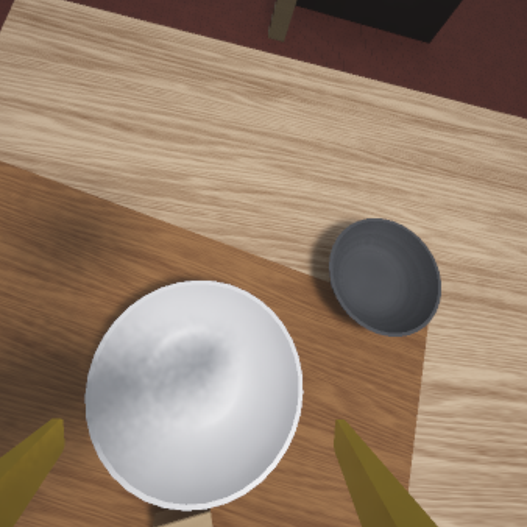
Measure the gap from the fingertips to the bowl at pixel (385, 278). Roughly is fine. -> approximately 9in
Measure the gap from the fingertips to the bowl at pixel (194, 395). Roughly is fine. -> approximately 5in
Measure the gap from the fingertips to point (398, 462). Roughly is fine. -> approximately 8in
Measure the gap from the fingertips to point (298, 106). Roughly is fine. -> approximately 13in
